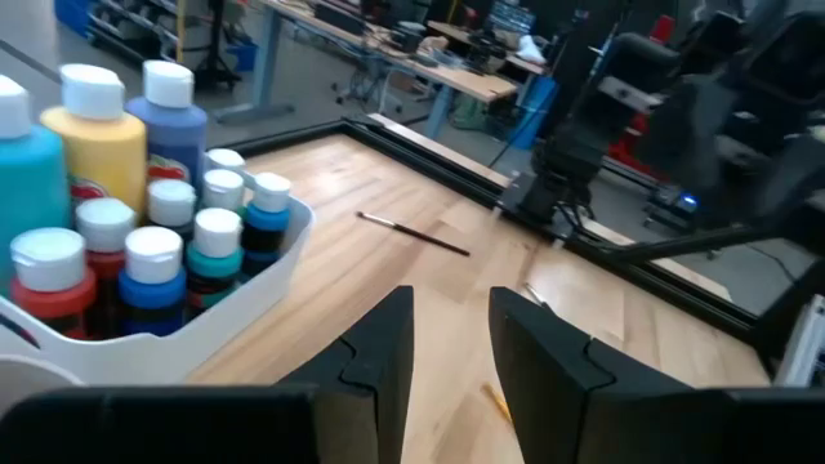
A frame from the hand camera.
From what the wrist cam shows, up or down to be dead-on the white tray near (142, 358)?
=> Down
In the approach direction, what's the distance between the fingertips and the white tray near (142, 358), in millimeters?
=> 90 mm
What lateral offset do the fingertips have to make up to be aligned with the white tray near (142, 358), in millimeters?
=> 158 mm to the left
